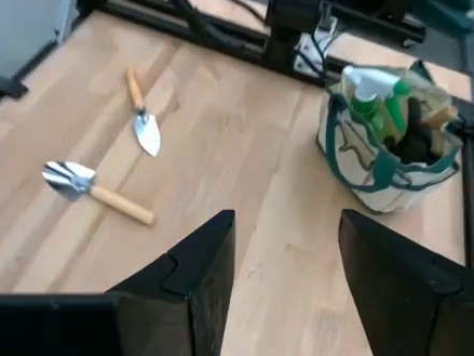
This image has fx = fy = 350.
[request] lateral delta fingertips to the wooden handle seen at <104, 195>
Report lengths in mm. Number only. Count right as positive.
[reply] -203
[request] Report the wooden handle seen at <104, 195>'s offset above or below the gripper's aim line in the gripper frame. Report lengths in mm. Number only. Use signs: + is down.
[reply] 142
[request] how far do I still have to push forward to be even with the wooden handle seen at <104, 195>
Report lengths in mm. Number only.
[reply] 316
